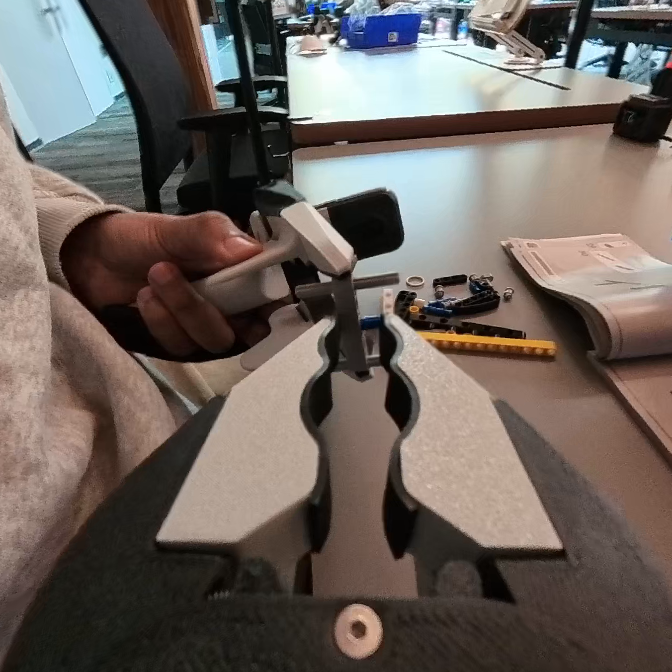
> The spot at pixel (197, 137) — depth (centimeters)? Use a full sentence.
Along the camera's viewing axis, the spot at pixel (197, 137) is 171.5 centimeters out.
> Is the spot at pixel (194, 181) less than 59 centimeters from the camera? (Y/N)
N
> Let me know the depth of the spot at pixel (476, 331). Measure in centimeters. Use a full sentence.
Measured from the camera, the spot at pixel (476, 331) is 28.8 centimeters away.
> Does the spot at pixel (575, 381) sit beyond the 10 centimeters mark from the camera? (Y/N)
Y
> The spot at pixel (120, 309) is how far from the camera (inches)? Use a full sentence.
The depth of the spot at pixel (120, 309) is 9.5 inches.
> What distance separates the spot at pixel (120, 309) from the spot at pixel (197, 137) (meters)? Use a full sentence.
As the crow flies, the spot at pixel (120, 309) to the spot at pixel (197, 137) is 1.728 meters.
